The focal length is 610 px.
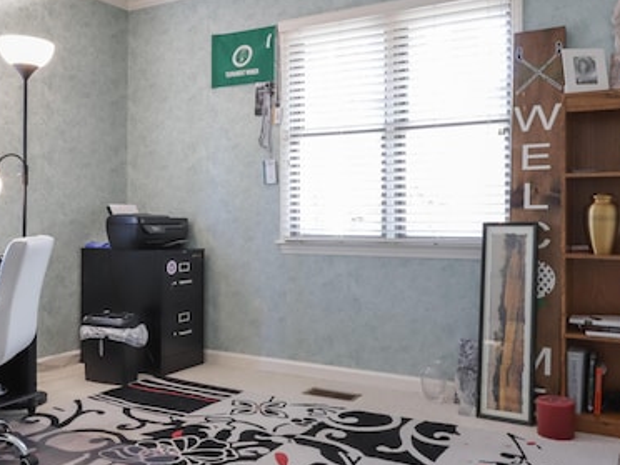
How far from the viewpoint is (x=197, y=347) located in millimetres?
4372

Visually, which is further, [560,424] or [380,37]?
[380,37]

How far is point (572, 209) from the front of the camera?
10.4ft

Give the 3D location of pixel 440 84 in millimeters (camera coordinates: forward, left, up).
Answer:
(3560, -772, 875)

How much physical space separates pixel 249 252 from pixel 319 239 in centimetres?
58

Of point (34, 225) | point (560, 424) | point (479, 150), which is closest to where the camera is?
point (560, 424)

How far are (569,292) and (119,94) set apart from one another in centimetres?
353

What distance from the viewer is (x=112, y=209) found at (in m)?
4.26

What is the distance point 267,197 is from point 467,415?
190 cm

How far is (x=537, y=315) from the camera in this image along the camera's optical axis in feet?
10.4

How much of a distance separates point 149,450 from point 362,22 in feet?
8.88

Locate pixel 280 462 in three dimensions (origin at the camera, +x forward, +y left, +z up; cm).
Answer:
(263, 12, -97)

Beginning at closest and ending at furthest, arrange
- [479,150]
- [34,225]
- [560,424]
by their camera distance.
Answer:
[560,424] → [479,150] → [34,225]

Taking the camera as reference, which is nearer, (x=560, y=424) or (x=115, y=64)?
(x=560, y=424)

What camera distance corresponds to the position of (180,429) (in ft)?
10.0

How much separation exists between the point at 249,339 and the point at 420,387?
127cm

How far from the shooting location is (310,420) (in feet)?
10.4

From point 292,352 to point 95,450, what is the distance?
5.19ft

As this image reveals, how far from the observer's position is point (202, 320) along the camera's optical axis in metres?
4.43

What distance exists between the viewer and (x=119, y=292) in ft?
13.7

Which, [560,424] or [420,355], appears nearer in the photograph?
[560,424]

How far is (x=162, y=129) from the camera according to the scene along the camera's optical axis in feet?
15.3

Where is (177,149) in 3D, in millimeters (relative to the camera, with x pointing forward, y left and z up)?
(4576, 987, 625)
